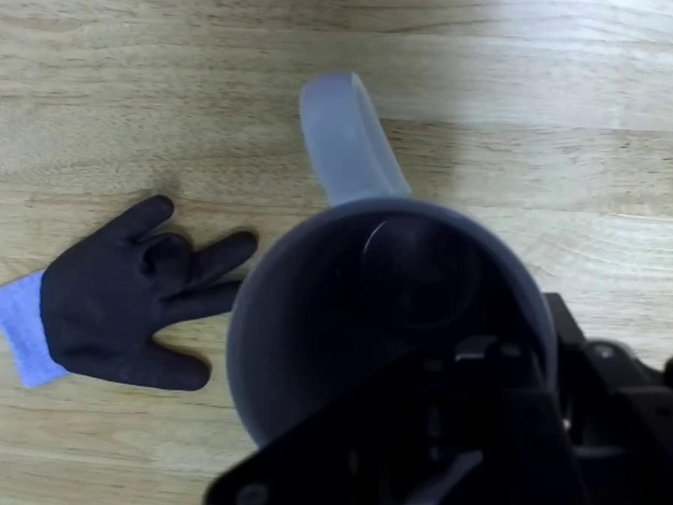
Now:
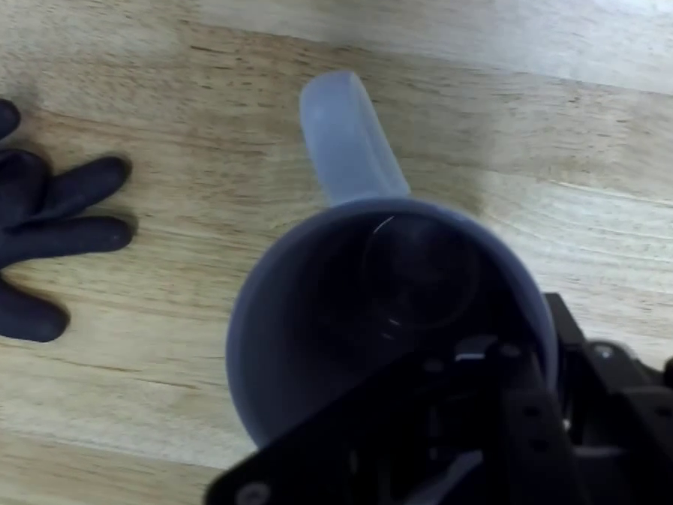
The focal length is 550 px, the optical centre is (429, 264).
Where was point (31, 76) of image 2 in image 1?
[173, 172]
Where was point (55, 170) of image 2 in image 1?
[195, 247]
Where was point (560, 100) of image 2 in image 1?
[613, 147]
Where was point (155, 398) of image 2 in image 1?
hidden
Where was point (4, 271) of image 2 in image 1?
[156, 334]
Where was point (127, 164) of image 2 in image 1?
[256, 235]
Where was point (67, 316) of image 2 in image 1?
[209, 367]
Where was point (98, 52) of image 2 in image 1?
[227, 146]
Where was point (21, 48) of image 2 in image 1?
[164, 150]
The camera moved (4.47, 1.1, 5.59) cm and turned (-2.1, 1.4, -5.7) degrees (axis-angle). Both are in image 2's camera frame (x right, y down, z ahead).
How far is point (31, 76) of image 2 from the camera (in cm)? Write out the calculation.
Match in image 1: (173, 172)
Lens distortion: small
With the camera's turn undone = (173, 172) rotated by (2.1, -1.4, 5.7) degrees = (166, 124)
Shift in x = 166 - 31 = 135 px
Pixels from centre = 166 - 429 = -263 px
Depth = (focal length * move right - pixels from centre * move ahead) / shift = (550 * 4.47 - (-263) * 5.59) / 135 = (2458.5 - (-1470.17)) / 135 = 3928.67 / 135 = 29.1 cm
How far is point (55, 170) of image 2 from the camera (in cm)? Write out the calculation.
Match in image 1: (195, 247)
Lens distortion: small
With the camera's turn undone = (195, 247) rotated by (2.1, -1.4, 5.7) degrees = (182, 202)
Shift in x = 182 - 55 = 127 px
Pixels from centre = 182 - 429 = -247 px
Depth = (focal length * move right - pixels from centre * move ahead) / shift = (550 * 4.47 - (-247) * 5.59) / 127 = (2458.5 - (-1380.73)) / 127 = 3839.23 / 127 = 30.2 cm
